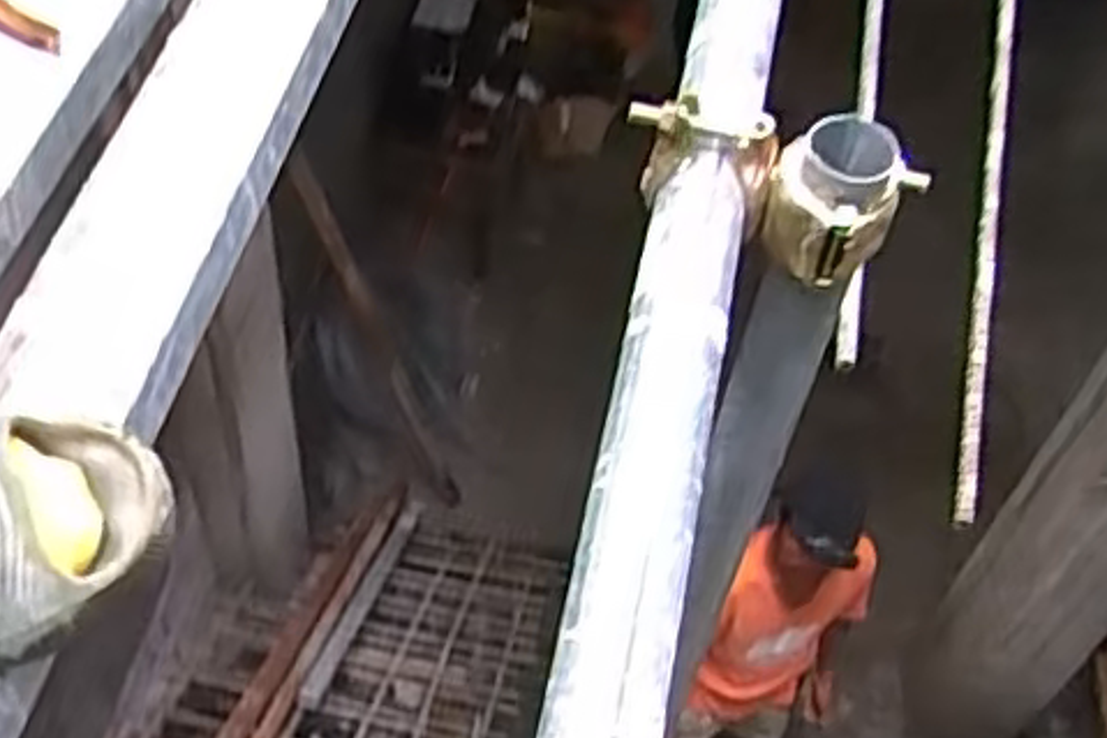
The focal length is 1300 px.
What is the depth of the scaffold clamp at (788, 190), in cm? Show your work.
Opposite edges: (630, 103), (888, 236)
Physical size: about 14.6 cm
Size in the image = sqrt((888 - 630)^2 + (236 - 103)^2) = 290 px
Distance = focal length * physical size / size in the image = 1300 * 14.6 / 290 = 65.4 cm
